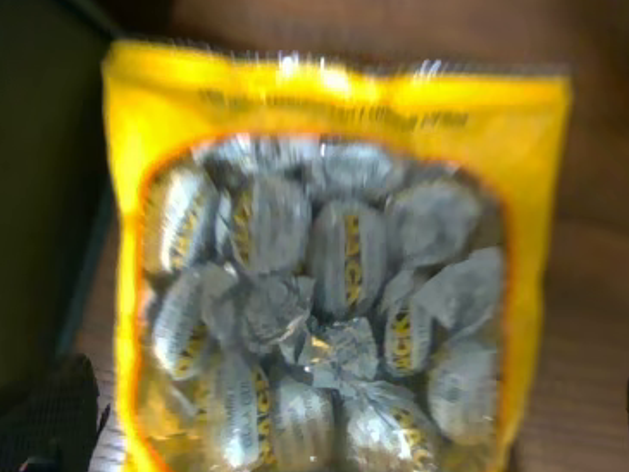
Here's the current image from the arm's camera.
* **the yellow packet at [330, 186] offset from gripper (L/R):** Left by 0.5 cm.
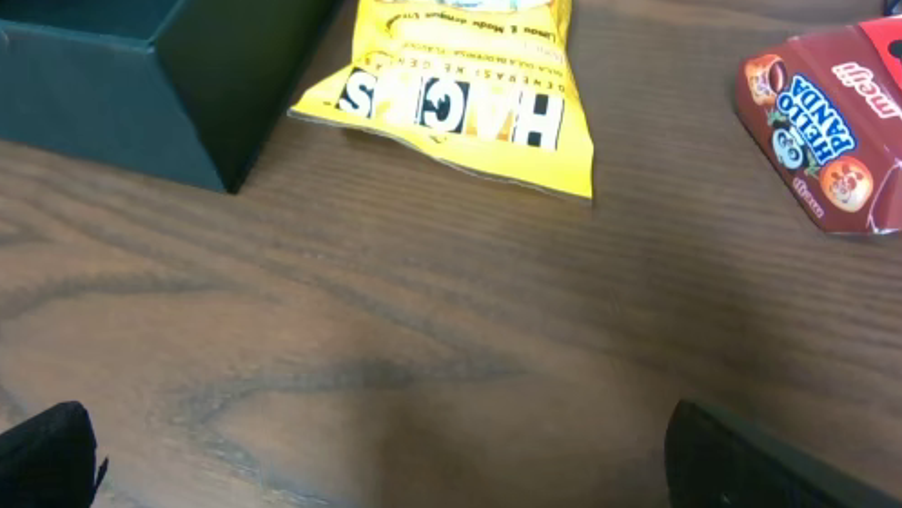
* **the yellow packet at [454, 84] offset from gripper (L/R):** Right by 3.1 cm.
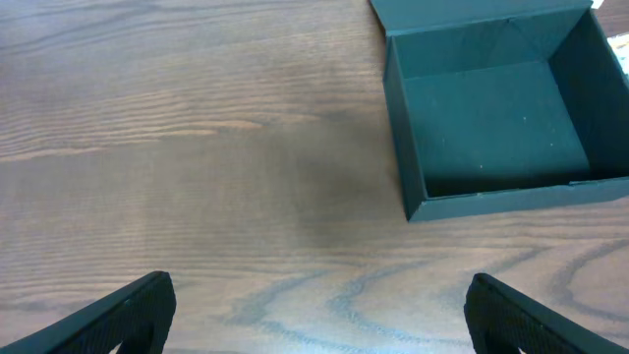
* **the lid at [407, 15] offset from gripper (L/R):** Right by 11.9 cm.
